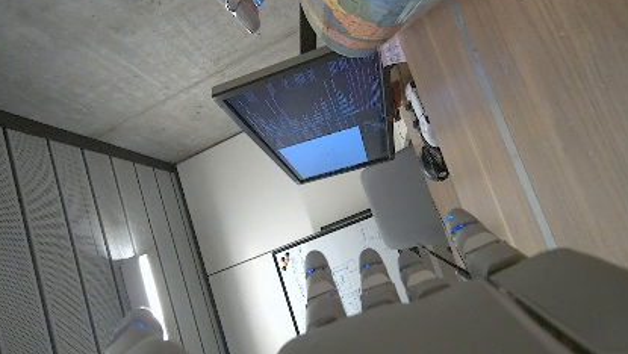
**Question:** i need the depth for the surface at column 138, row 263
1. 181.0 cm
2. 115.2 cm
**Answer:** 1

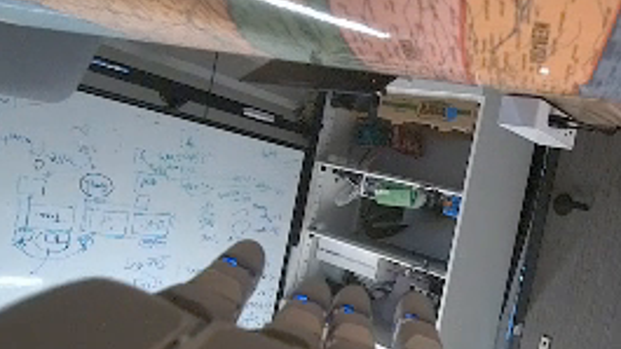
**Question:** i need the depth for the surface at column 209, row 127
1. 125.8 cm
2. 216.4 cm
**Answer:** 2

